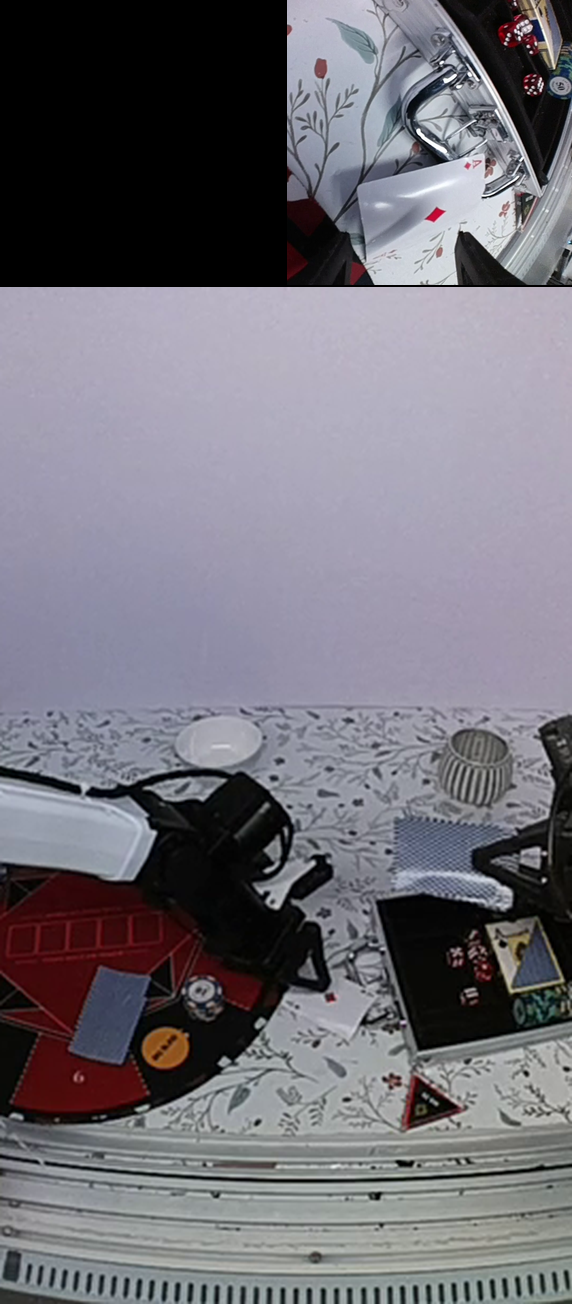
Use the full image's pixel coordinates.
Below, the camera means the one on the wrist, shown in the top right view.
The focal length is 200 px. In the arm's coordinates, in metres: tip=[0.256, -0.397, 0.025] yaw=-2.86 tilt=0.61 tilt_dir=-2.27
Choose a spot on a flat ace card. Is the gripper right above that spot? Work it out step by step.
Flat ace card: pixel (416, 204)
Spot straight below the gripper: (392, 230)
Offset right in the picture ≈ 0.013 m
Offset up in the picture ≈ 0.015 m
Picture right, in the arm's axes = (cos(yaw), sin(yaw)) = (cos(-2.86), sin(-2.86)) = (-0.961, -0.278)
Picture up, in the arm's axes = (-sin(yaw), cos(yaw)) = (0.278, -0.961)
Move = offset right × picture right + offset up × picture up = 0.013 × (-0.961, -0.278) + 0.015 × (0.278, -0.961) = (-0.008, -0.018) m
Target = tip + move = (0.256, -0.397) + (-0.008, -0.018) = (0.248, -0.415) m
Length of the move = √((-0.008)² + (-0.018)²) = 0.01970 m
Lined up (within 0.02 m)? 0.01970 < 0.02, so yes
